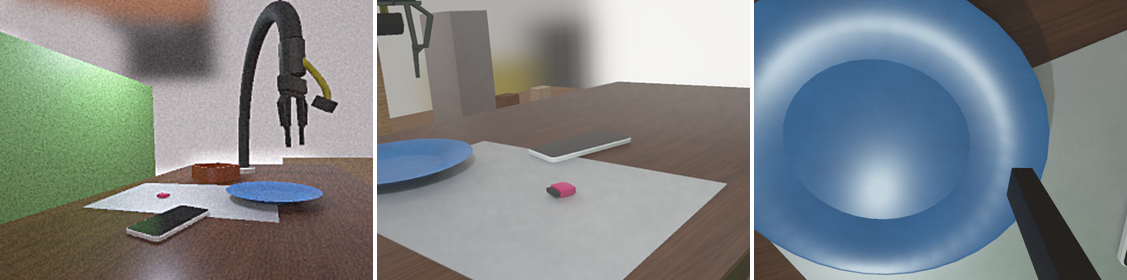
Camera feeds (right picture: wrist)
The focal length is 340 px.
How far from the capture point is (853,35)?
0.598 ft

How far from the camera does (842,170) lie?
0.768ft

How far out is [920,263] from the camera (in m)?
0.268

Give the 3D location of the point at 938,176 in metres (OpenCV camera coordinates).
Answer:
(-0.002, 0.026, 0.241)

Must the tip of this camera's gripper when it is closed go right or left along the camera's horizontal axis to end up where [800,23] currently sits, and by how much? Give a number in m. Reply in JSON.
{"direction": "left", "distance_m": 0.056}

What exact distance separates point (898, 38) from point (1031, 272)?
0.235 metres

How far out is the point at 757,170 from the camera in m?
0.222

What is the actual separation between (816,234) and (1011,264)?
0.167 m

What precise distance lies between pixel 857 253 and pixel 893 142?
10.3 centimetres

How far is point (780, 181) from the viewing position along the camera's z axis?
232 mm

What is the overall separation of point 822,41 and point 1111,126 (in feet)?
0.627

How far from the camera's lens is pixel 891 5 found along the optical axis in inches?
6.73

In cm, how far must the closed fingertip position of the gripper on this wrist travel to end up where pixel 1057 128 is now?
17.2

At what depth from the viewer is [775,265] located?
0.288 m

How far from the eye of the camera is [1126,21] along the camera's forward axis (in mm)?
199

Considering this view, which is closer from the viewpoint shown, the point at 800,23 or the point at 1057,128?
the point at 800,23

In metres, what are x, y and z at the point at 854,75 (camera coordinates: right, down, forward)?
(-0.052, -0.039, 0.200)

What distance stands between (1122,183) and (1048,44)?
0.411 feet

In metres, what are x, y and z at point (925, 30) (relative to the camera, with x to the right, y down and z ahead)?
(-0.008, -0.059, 0.180)

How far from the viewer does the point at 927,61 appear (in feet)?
0.640

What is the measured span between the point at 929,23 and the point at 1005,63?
4.7 cm
